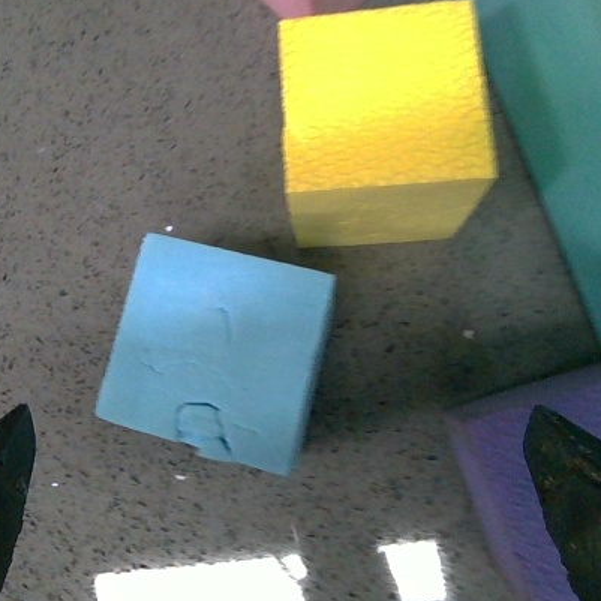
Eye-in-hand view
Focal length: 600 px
left-right and up-down from the gripper's centerline to the cube at (387, 134):
0.040 m to the right, then 0.022 m up
gripper advance to level with the cube at (387, 134):
0.095 m
